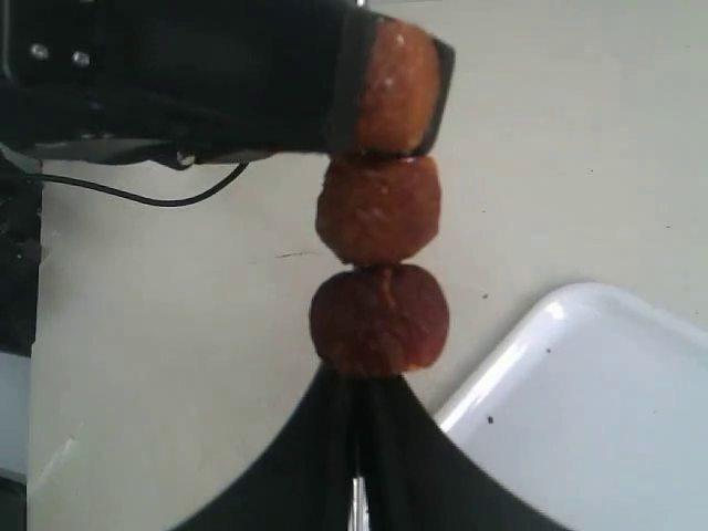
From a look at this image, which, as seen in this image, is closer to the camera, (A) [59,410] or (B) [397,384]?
(B) [397,384]

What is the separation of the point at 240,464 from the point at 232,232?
0.937ft

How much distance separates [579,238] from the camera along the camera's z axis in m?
0.326

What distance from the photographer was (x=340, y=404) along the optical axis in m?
0.094

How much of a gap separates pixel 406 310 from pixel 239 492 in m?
0.044

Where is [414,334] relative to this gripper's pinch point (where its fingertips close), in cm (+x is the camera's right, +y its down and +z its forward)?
(1.0, -1.7, -2.0)

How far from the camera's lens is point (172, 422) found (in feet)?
1.512

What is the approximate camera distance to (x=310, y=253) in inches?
19.33

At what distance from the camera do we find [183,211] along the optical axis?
0.733 metres

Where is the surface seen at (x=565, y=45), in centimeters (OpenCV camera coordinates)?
(17.3, -16.1, 44.6)

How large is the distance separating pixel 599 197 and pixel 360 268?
27.6 centimetres

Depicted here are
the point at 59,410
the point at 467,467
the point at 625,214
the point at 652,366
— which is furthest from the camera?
the point at 59,410

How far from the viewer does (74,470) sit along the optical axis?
507 millimetres

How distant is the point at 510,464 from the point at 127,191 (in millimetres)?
836

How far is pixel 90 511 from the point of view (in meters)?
0.454

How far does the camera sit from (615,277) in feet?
0.972

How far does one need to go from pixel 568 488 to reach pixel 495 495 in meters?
0.209

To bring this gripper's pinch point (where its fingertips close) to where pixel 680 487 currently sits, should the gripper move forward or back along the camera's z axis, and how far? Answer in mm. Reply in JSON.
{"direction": "forward", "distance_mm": 101}

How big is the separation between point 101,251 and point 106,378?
31.3cm

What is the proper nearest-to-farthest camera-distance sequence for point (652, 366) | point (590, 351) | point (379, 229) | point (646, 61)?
1. point (379, 229)
2. point (652, 366)
3. point (590, 351)
4. point (646, 61)

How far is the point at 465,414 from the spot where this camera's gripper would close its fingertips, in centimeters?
19.2

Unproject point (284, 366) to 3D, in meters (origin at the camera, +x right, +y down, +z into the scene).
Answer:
(-0.052, 0.094, 0.417)

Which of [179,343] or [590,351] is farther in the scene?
[179,343]

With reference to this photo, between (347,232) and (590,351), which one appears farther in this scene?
(590,351)

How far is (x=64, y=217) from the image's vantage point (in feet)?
3.626

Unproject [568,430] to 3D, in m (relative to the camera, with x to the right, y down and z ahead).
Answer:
(0.102, 0.089, 0.261)

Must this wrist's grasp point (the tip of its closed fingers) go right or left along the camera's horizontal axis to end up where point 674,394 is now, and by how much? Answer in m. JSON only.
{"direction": "right", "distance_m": 0.141}
